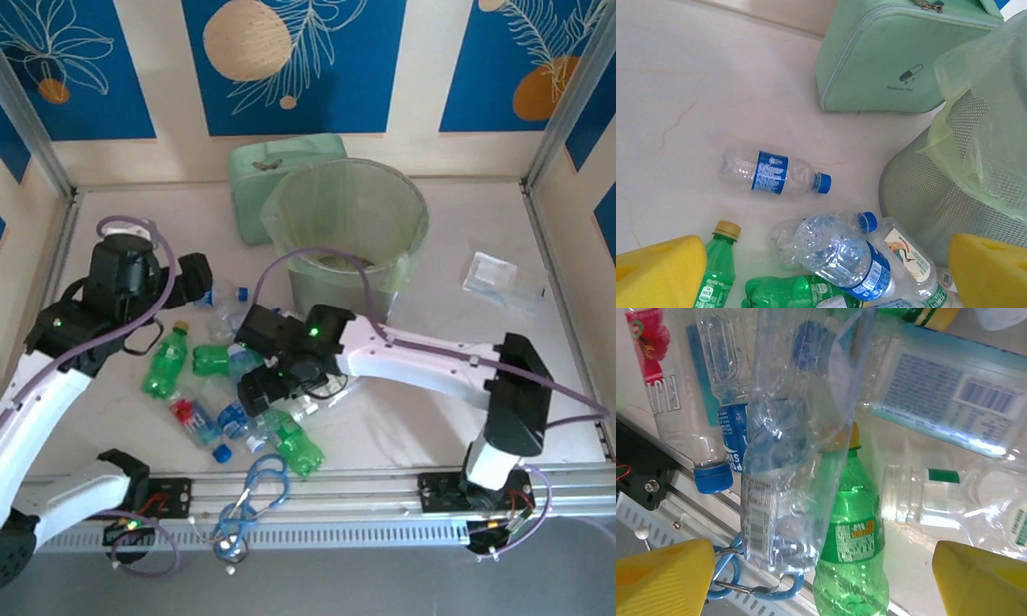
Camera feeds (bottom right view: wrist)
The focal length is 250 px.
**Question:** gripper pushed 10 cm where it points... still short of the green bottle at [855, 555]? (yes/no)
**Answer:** No

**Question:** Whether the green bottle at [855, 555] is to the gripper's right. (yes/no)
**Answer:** Yes

